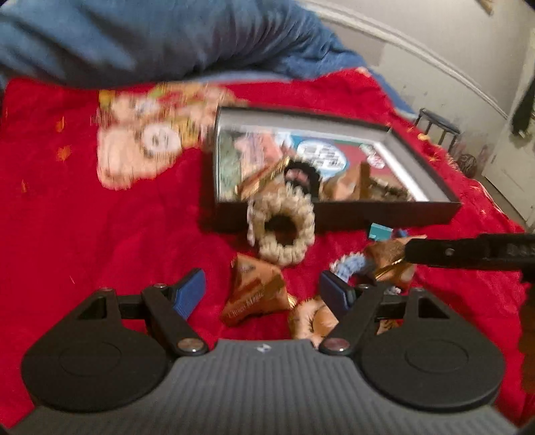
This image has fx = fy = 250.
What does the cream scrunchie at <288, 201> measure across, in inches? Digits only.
2.2
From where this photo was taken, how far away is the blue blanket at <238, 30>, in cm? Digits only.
51.6
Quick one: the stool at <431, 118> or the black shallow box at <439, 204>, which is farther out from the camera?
stool
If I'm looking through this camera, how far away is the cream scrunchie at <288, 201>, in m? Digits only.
0.197
